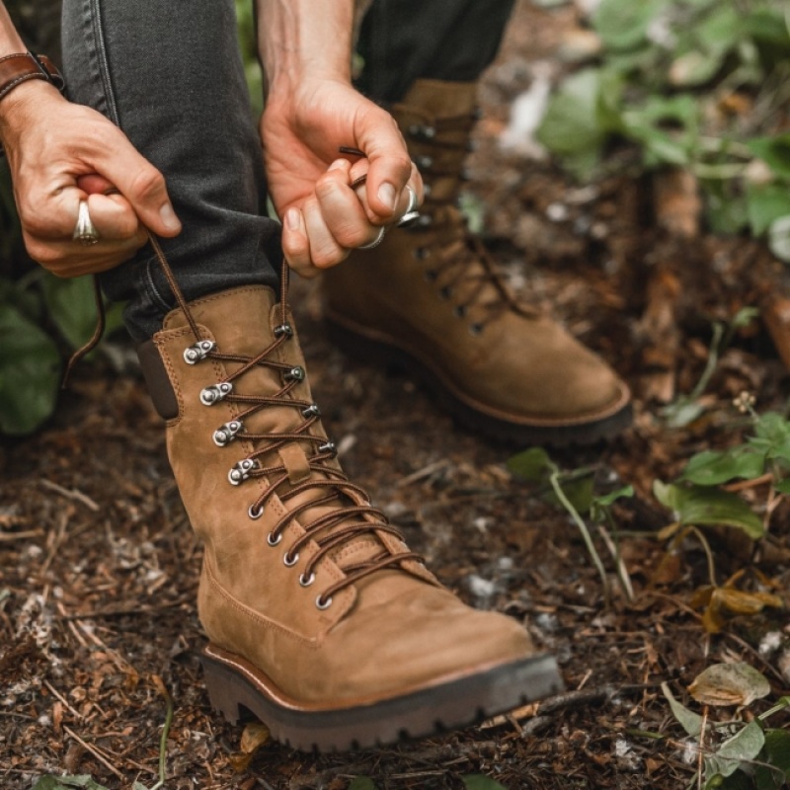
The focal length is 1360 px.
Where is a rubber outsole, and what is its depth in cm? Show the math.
Position in the image: (376, 715)
Edges: (213, 706), (563, 685)
Size in the image = sqrt((563 - 213)**2 + (706 - 685)**2) = 351 px
True size ~ 19.6 cm
Distance = focal length * true size / size in the image = 1360 * 19.6 / 351 = 75.9 cm
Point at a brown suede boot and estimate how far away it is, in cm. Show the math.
Position in the image: (310, 555)
Edges: (168, 318), (421, 733)
Size in the image = sqrt((421 - 168)**2 + (733 - 318)**2) = 486 px
True size ~ 30.0 cm
Distance = focal length * true size / size in the image = 1360 * 30.0 / 486 = 84.0 cm
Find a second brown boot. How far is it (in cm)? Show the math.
Position in the image: (466, 305)
Edges: (392, 110), (546, 441)
Size in the image = sqrt((546 - 392)**2 + (441 - 110)**2) = 365 px
True size ~ 30.3 cm
Distance = focal length * true size / size in the image = 1360 * 30.3 / 365 = 112.9 cm
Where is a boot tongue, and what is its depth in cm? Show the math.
Position in the image: (250, 339)
Edges: (224, 291), (353, 562)
Size in the image = sqrt((353 - 224)**2 + (562 - 291)**2) = 300 px
True size ~ 19.0 cm
Distance = focal length * true size / size in the image = 1360 * 19.0 / 300 = 86.1 cm
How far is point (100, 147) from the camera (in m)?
0.806
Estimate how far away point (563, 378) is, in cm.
111.4
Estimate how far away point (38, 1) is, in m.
1.076
